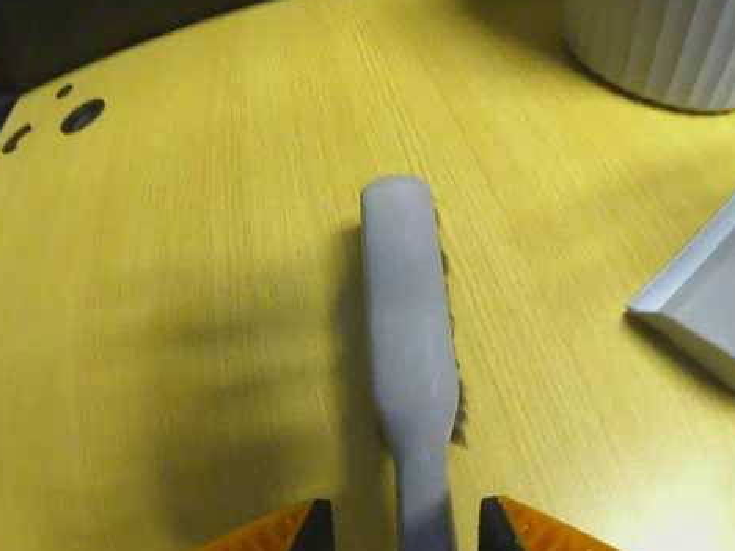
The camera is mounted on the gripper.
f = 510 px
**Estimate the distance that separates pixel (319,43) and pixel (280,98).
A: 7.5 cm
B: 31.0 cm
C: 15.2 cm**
A

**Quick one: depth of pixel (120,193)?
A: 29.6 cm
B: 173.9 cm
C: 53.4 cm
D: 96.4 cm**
A

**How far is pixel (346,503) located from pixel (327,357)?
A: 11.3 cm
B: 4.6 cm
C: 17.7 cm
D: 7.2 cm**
D

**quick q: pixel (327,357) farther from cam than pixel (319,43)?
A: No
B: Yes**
A

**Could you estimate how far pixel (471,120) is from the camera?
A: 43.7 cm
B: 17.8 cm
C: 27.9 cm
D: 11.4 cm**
C

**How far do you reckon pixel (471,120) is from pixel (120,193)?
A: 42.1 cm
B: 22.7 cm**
B

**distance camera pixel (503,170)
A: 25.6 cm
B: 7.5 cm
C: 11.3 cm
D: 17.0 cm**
A

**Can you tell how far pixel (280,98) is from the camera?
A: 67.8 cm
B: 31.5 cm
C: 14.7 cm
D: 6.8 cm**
B

